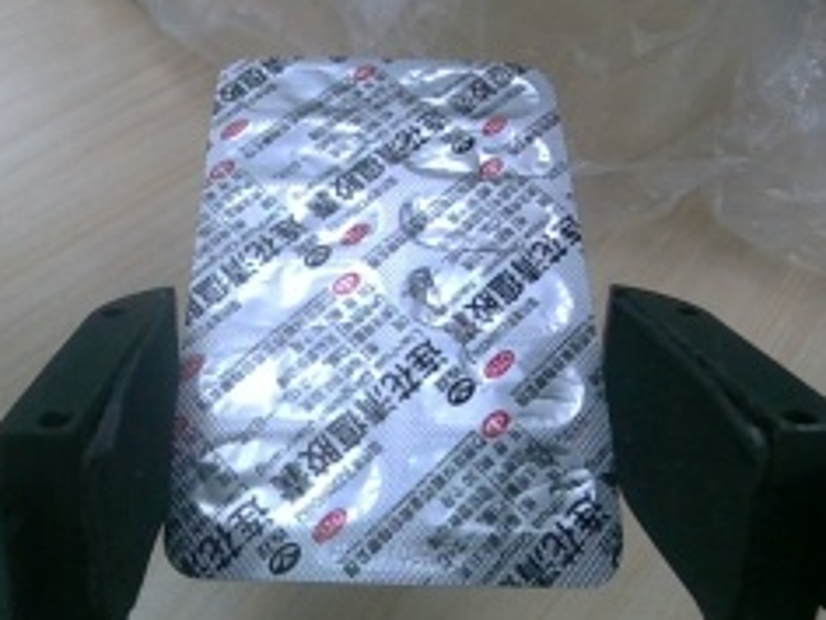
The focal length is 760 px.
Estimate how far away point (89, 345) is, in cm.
8.3
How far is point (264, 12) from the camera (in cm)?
24.2
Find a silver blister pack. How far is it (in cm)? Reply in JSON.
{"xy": [393, 443], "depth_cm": 9.0}
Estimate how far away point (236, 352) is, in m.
0.095
